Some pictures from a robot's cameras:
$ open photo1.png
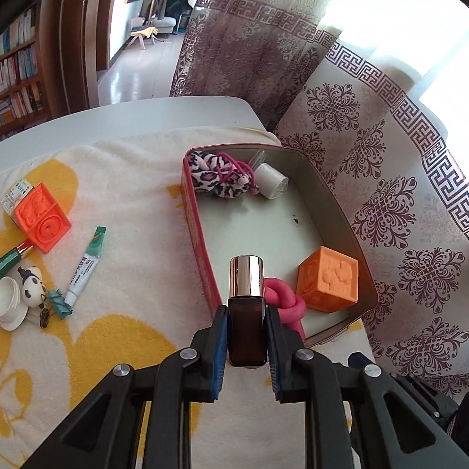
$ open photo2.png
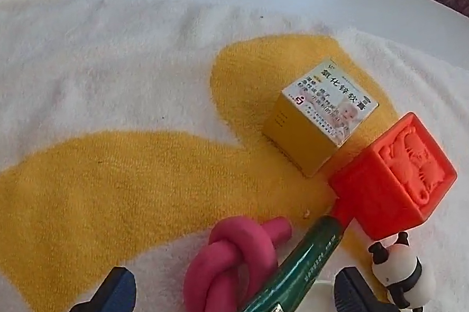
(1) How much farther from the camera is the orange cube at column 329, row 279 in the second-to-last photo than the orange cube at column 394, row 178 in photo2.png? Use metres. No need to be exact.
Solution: 0.06 m
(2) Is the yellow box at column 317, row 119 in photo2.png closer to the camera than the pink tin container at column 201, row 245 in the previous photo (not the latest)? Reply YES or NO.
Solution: YES
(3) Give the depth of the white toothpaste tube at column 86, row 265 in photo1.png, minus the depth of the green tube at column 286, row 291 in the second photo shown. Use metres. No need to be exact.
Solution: 0.06 m
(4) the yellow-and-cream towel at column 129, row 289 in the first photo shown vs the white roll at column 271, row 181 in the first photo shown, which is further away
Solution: the white roll
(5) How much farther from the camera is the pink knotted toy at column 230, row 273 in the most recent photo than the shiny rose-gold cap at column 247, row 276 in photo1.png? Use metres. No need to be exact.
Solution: 0.04 m
